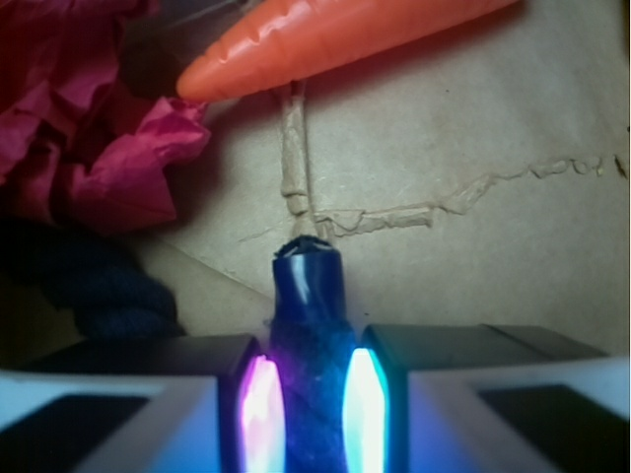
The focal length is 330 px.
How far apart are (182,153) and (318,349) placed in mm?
46

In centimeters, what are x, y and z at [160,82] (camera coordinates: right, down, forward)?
(-3.6, -4.1, 8.1)

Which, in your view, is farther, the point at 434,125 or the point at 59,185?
the point at 434,125

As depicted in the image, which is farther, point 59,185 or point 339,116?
point 339,116

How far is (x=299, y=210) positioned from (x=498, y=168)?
4.9 centimetres

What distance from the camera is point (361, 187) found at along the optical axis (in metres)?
0.077

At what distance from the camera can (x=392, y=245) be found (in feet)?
0.245

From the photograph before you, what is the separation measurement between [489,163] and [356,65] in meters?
0.041

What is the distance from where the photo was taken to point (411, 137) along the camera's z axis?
7.8 cm

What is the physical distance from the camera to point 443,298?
7.3 cm

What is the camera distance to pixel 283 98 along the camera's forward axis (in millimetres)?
80

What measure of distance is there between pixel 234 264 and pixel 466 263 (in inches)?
2.11

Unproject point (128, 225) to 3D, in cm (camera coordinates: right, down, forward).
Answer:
(-3.5, -0.3, 6.5)

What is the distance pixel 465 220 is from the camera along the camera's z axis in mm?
75

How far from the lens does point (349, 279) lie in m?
0.074

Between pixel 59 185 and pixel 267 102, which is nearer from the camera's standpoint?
pixel 59 185

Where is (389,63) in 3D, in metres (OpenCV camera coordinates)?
(0.023, -0.045, 0.081)

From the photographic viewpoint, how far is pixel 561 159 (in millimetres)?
75

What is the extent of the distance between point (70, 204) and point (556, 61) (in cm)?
11.9

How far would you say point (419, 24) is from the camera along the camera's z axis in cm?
6.8

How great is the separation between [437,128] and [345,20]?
0.033 metres
